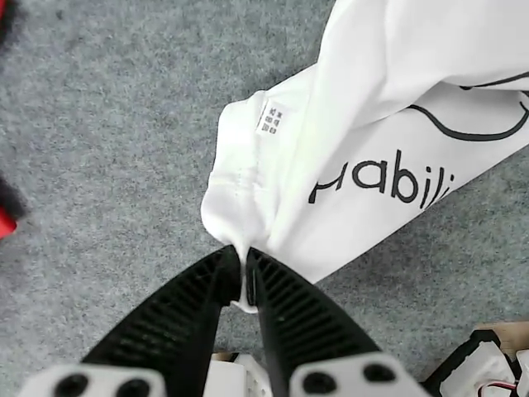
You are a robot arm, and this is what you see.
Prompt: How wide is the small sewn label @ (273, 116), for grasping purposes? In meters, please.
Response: I'd say 0.010 m.

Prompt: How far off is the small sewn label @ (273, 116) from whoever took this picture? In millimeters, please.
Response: Roughly 168 mm.

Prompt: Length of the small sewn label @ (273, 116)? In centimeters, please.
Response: Looks like 1.5 cm.

